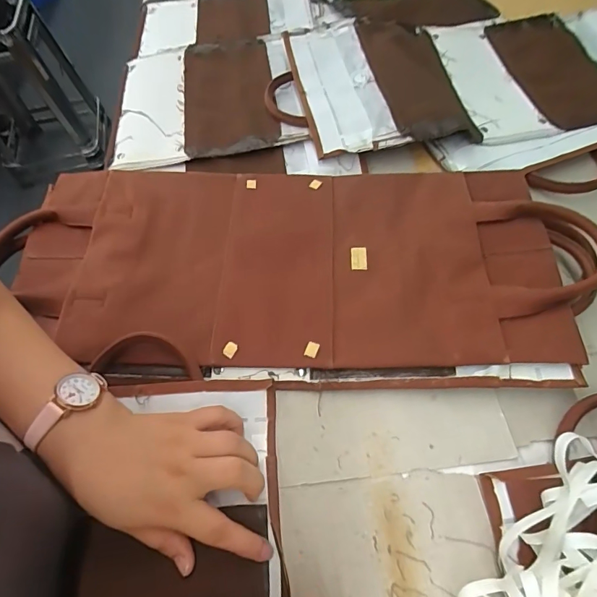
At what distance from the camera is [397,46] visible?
0.535m

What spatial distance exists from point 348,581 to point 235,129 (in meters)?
0.524

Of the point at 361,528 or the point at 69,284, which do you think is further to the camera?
the point at 69,284

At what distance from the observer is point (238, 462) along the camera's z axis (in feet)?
0.952

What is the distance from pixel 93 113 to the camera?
1783 millimetres

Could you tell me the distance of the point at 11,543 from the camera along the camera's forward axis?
0.663 feet

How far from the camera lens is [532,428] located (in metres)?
0.336

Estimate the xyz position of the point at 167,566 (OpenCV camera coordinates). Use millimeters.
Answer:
(-95, 193, 295)

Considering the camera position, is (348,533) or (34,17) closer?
(348,533)

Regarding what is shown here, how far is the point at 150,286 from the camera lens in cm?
40.1

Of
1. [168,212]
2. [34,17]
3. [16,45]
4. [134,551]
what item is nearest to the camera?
[134,551]

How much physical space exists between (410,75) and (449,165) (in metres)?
0.117

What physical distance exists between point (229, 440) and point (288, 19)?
0.707 m

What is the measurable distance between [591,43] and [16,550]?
33.59 inches

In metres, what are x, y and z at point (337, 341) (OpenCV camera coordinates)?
(0.035, 0.039, 0.366)

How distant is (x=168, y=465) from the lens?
284 mm

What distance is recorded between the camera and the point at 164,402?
0.341m

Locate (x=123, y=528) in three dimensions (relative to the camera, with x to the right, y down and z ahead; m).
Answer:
(-0.119, 0.157, 0.279)

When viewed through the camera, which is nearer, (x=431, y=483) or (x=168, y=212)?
(x=431, y=483)

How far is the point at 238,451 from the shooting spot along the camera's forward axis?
29.6 cm

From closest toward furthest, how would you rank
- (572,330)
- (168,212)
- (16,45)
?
1. (572,330)
2. (168,212)
3. (16,45)

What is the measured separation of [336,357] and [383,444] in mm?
81

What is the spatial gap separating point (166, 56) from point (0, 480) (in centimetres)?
63.4
